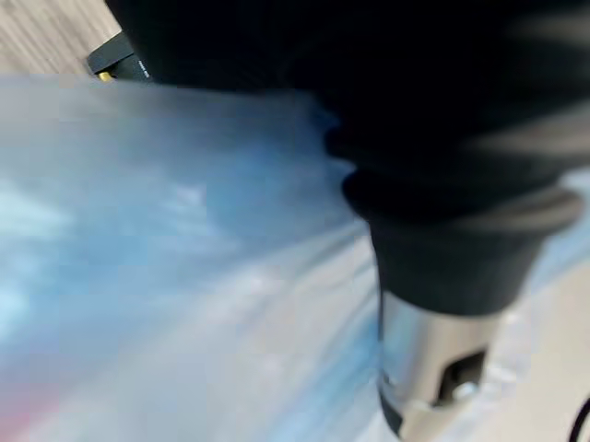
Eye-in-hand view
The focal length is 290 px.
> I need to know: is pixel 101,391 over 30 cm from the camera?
no
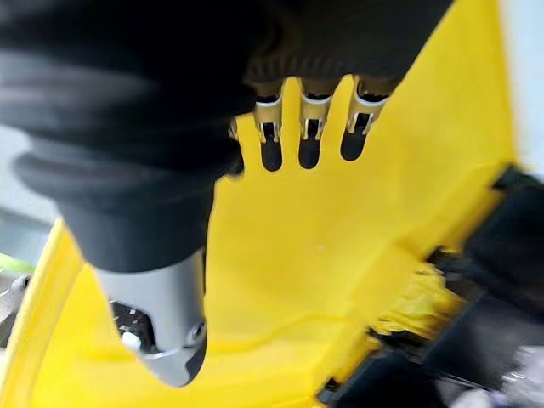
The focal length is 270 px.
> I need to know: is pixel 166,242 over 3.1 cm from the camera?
yes
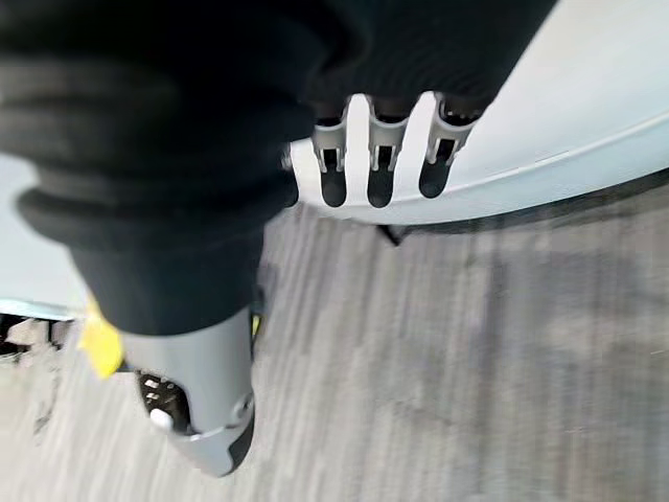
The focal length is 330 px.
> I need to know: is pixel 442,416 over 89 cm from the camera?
no
